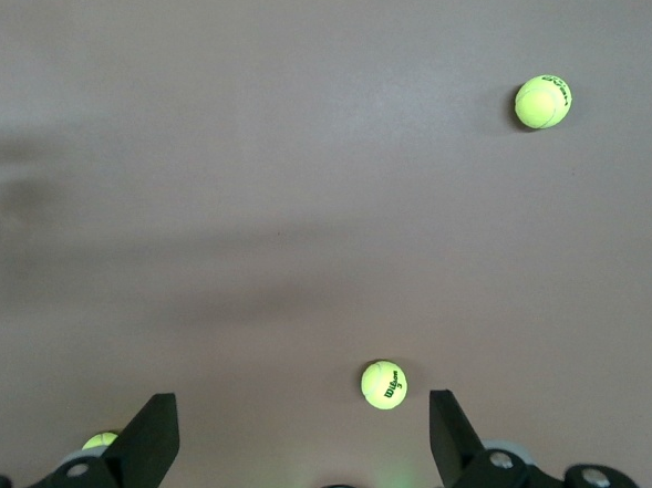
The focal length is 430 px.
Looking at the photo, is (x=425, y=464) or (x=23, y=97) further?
(x=425, y=464)

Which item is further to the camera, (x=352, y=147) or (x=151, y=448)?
(x=352, y=147)

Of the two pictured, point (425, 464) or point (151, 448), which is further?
point (425, 464)

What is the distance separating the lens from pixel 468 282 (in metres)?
0.641

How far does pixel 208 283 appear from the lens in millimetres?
658

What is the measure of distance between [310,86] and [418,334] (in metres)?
0.401

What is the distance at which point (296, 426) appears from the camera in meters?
0.703

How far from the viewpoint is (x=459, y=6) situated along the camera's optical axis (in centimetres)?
56.4

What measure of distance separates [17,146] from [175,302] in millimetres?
322

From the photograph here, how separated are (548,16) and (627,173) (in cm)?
24.6

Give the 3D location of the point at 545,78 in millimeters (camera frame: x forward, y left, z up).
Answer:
(538, -280, 212)

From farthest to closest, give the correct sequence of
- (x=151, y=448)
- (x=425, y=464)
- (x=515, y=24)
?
(x=425, y=464) → (x=515, y=24) → (x=151, y=448)

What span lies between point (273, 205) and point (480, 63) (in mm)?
349

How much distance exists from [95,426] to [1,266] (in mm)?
300

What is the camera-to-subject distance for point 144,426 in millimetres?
128

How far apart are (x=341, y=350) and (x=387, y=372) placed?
8.2 centimetres

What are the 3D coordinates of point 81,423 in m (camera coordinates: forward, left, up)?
(0.716, 0.408, -0.299)

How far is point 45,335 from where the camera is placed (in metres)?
0.685

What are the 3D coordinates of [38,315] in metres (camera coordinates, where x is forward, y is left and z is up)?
(0.679, 0.455, -0.114)

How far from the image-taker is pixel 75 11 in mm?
584

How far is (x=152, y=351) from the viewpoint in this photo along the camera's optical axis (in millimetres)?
684

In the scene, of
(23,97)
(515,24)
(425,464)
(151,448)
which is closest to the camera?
(151,448)

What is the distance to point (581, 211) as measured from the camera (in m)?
0.613
